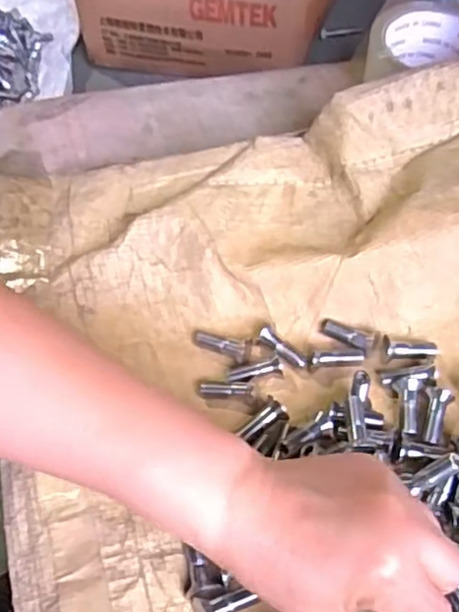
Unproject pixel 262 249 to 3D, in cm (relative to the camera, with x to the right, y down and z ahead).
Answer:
(2.4, -3.6, 45.0)

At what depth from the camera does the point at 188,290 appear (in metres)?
0.453

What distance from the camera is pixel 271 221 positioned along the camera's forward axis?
0.466 m

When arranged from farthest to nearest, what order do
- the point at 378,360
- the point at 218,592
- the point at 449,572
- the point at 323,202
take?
the point at 323,202 > the point at 378,360 > the point at 218,592 > the point at 449,572

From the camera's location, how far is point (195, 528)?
0.260 m

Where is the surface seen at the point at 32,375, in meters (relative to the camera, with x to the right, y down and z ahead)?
(-0.075, 0.029, 0.265)

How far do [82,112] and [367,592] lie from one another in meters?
0.474

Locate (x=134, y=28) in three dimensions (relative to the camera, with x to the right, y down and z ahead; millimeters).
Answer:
(-137, -414, 1106)

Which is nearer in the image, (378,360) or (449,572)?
(449,572)

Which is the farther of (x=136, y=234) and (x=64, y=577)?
(x=136, y=234)

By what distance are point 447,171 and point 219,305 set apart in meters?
0.182

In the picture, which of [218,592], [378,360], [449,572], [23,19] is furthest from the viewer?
[23,19]

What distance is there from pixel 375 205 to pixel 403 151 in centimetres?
5.1

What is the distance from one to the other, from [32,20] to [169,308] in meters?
0.991

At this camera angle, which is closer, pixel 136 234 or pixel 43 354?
pixel 43 354

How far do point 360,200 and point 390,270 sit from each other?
6.5 cm

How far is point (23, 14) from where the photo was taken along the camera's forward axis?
1278 mm

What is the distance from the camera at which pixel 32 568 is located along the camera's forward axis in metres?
0.339

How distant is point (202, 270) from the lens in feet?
1.471

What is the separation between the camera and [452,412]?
1.295 ft

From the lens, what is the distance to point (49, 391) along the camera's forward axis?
265 millimetres

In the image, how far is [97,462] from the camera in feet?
0.862

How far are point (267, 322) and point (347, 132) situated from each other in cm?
14.9
